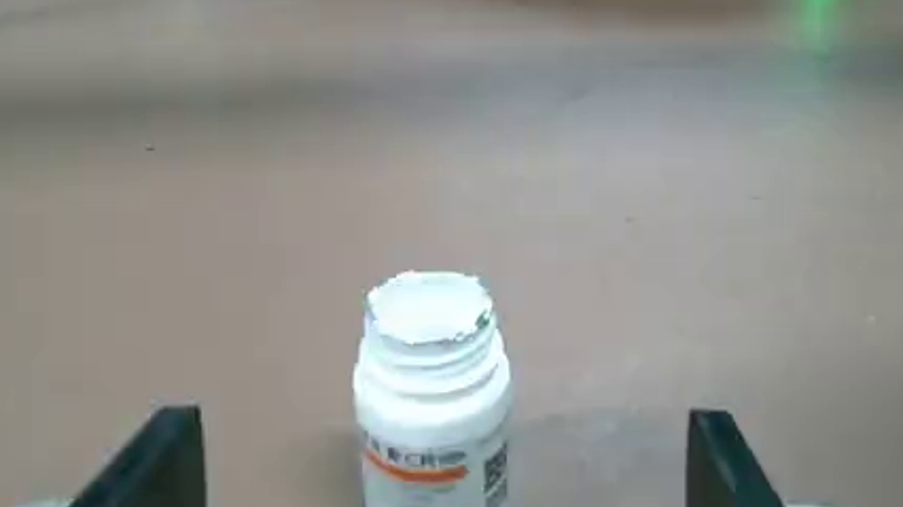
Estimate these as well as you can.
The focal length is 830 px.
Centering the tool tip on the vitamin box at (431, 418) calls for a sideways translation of 0.4 centimetres left.
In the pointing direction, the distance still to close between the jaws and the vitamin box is 0.7 centimetres.
